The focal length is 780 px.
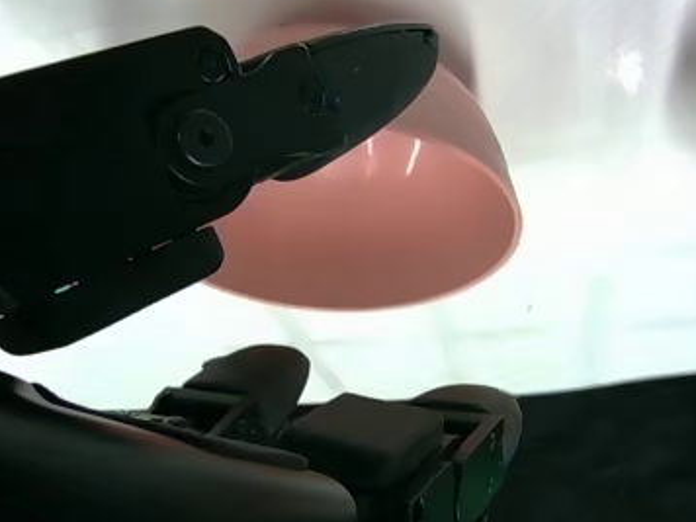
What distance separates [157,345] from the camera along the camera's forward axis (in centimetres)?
49.4

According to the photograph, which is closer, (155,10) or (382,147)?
(155,10)

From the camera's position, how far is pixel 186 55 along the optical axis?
0.303ft

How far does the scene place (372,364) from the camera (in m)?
0.516

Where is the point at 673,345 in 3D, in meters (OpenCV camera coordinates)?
(0.205, 0.053, 0.475)

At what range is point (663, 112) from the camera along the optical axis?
281mm

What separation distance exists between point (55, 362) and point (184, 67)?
476mm

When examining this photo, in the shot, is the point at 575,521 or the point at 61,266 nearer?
the point at 61,266

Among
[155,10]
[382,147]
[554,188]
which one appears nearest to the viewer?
[155,10]

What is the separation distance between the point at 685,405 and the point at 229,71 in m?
0.769

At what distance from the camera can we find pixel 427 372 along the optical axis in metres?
0.529

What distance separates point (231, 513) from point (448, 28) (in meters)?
0.205

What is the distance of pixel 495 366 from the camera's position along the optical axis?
20.26 inches

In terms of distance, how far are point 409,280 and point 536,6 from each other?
105 millimetres

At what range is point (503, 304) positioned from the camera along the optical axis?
1.408ft

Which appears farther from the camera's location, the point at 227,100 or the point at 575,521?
the point at 575,521

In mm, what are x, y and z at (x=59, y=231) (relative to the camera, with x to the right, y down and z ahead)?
(-30, -3, 82)

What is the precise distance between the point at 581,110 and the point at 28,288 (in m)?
0.240

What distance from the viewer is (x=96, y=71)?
0.276 feet

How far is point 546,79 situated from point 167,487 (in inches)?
9.11

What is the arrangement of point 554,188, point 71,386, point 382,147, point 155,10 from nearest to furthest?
1. point 155,10
2. point 382,147
3. point 554,188
4. point 71,386

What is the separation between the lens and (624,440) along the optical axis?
764 mm

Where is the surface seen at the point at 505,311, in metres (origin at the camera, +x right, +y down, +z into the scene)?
(0.090, 0.029, 0.437)
